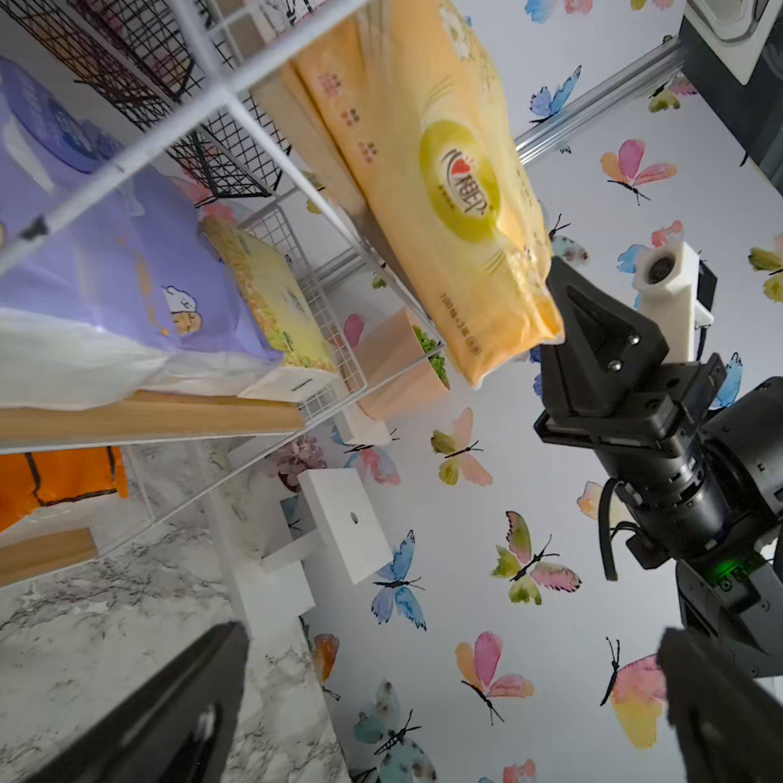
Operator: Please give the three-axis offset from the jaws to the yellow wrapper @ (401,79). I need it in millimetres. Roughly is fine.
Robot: 16 left / 110 up / 103 forward
